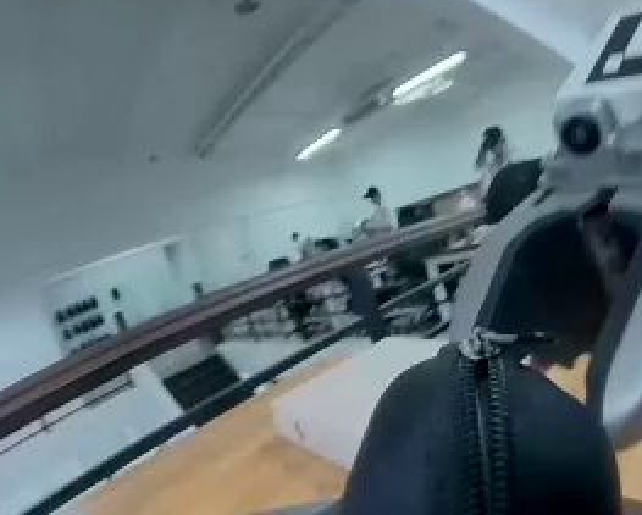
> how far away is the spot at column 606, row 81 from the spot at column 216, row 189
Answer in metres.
6.136
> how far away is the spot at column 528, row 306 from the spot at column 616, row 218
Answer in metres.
0.051
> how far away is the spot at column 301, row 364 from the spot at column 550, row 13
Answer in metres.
3.248
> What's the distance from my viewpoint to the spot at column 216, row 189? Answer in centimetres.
593.6
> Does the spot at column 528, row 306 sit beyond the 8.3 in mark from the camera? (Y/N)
N
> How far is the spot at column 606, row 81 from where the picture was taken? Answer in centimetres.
11.8
